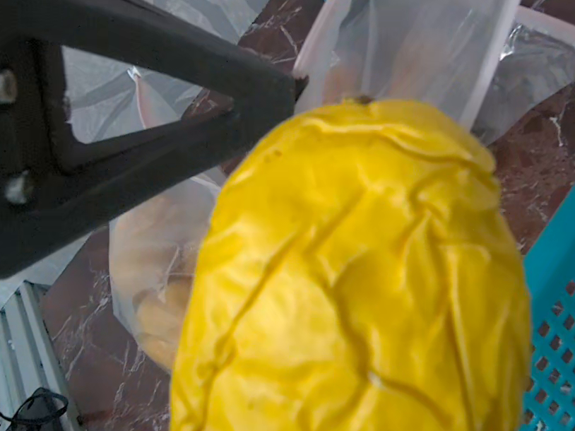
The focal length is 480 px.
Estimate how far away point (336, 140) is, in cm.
7.1
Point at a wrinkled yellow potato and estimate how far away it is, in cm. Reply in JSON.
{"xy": [347, 322], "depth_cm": 6.1}
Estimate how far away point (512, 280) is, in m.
0.067
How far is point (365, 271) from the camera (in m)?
0.063
